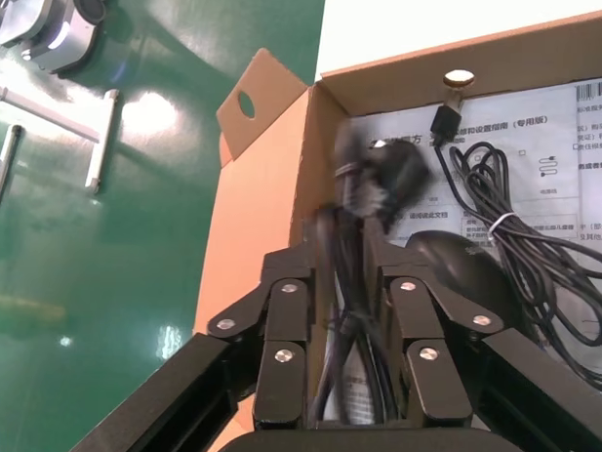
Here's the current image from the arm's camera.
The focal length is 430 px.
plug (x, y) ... (381, 171)
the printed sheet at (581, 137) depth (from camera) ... 23.8 cm
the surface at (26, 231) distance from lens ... 198.3 cm
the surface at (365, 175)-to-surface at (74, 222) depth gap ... 154.7 cm
